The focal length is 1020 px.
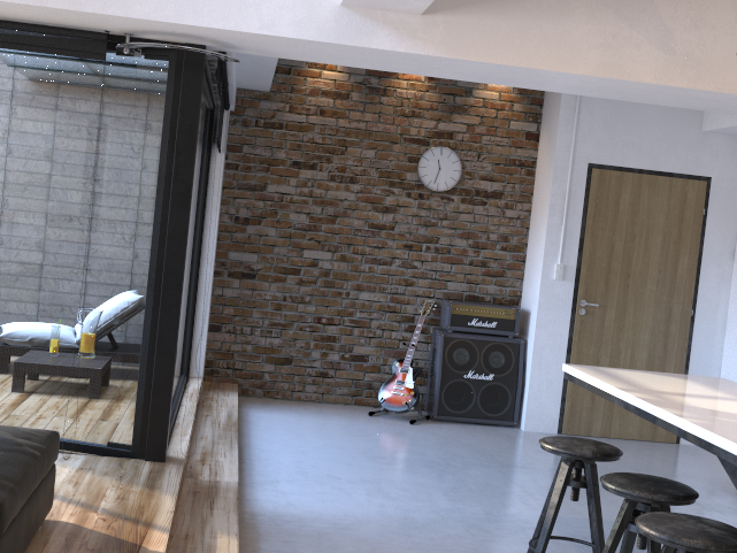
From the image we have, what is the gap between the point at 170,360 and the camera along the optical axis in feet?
16.4

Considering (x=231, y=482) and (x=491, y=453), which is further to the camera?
(x=491, y=453)

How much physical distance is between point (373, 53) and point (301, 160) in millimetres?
3472

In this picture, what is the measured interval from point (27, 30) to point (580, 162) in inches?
178

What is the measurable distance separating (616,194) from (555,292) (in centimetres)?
89

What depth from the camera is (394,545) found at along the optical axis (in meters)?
4.75

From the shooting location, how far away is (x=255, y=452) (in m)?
6.31

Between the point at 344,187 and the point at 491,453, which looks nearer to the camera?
the point at 491,453

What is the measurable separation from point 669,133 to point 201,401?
13.6ft

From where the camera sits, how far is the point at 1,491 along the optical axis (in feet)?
10.2

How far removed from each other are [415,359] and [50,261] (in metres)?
3.84

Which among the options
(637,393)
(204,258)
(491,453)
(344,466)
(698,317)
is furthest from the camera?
(698,317)

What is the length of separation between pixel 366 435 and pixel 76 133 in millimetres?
3147

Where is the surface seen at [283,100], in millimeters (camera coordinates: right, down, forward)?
(-673, -1391, 8041)

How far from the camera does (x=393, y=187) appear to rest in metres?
8.19

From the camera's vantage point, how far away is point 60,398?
5.13 metres

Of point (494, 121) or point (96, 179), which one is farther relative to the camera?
point (494, 121)

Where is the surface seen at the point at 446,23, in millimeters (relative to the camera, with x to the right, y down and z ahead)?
(350, -1132, 4556)

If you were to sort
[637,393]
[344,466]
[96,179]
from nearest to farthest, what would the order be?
[637,393], [96,179], [344,466]

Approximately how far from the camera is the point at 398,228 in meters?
8.22

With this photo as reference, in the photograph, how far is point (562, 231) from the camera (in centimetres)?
790

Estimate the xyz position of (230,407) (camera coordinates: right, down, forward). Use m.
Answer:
(-0.97, 0.92, 7.13)

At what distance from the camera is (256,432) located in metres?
6.87
